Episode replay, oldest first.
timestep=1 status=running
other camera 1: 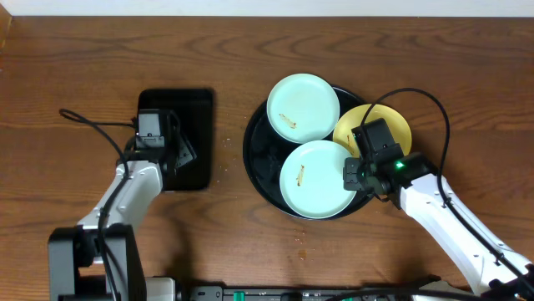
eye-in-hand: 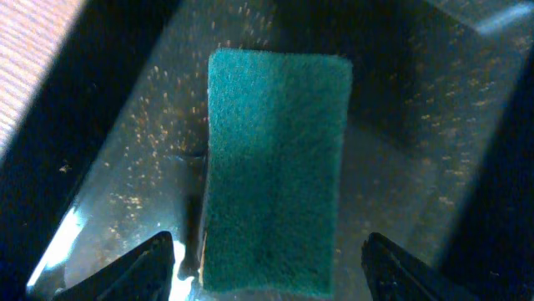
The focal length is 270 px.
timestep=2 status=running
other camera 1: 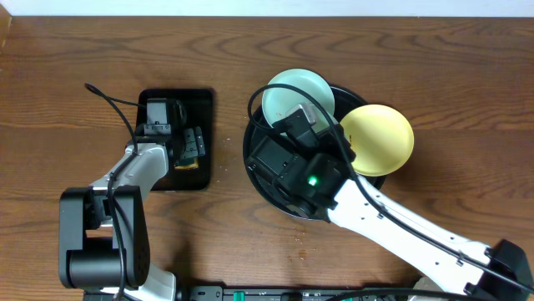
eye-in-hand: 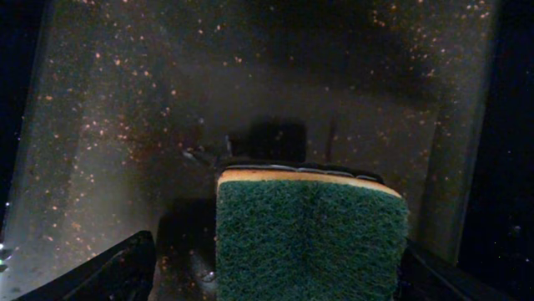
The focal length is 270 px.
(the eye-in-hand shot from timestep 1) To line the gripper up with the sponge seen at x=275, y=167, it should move 0.1 inches right and 0.9 inches up.
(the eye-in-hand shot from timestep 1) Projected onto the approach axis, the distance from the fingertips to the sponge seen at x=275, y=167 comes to 0.6 inches.
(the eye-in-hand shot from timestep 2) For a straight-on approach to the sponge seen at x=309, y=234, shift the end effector 0.5 inches right and 0.8 inches up.
